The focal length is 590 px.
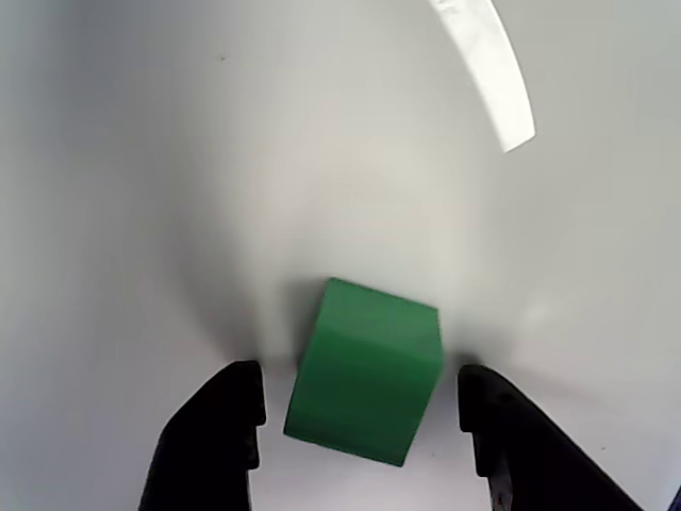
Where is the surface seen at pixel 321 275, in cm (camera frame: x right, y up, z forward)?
(-1.1, -0.4, 10.7)

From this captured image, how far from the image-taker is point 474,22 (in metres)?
0.10

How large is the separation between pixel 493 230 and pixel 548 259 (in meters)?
0.01

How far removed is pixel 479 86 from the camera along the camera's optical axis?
0.321ft

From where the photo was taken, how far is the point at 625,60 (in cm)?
9.5

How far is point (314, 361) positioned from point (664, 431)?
89 millimetres

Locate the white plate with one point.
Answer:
[214,161]

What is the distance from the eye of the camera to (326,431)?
0.10m

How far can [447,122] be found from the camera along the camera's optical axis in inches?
3.90

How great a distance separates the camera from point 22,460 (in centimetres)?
12.4

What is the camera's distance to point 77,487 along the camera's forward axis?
4.95 inches

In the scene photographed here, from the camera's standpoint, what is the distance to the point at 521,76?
0.320ft

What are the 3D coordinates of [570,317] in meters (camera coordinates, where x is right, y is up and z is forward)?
(0.037, -0.013, 0.111)

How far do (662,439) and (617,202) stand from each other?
0.06 metres

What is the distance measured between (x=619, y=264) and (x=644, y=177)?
0.02 m
